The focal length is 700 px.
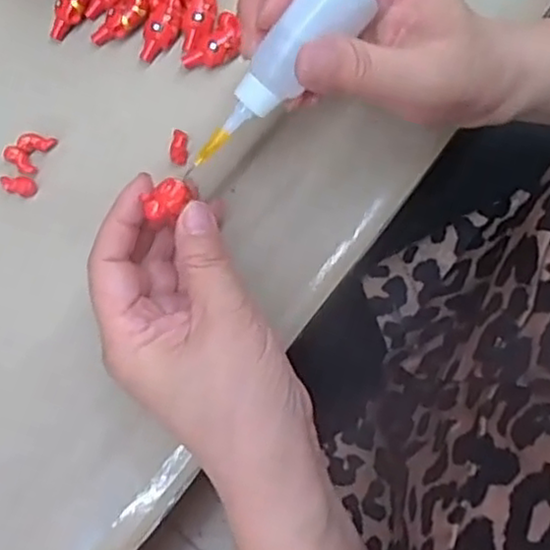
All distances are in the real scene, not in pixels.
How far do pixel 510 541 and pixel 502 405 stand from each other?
40 millimetres

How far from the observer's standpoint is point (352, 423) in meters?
0.43

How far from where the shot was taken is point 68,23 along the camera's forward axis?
338 millimetres

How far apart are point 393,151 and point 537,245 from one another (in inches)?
3.62

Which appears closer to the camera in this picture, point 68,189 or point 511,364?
point 511,364

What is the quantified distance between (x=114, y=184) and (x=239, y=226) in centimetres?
6.5

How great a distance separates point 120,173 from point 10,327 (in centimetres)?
8.9

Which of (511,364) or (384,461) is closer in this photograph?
(511,364)

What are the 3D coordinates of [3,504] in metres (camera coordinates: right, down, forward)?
(-0.121, 0.099, 0.318)

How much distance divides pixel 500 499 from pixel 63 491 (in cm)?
18.7

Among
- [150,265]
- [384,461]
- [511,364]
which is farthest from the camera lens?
[384,461]

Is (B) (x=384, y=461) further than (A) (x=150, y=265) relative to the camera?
Yes

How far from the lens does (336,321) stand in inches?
17.12

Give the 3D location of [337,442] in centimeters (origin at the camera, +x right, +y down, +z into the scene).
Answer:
(3.5, 9.4, 42.7)

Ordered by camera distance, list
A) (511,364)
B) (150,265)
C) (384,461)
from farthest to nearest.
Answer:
(384,461), (150,265), (511,364)

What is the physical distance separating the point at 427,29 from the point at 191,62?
0.13m

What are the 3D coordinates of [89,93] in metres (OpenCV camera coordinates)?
(-0.096, -0.093, 0.342)

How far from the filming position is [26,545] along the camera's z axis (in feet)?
1.05

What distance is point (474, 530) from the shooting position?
0.23 metres

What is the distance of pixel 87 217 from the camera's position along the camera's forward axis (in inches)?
13.13

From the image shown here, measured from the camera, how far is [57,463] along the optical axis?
0.32 metres

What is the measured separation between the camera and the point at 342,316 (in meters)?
0.43

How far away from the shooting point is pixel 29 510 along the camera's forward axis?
12.57 inches
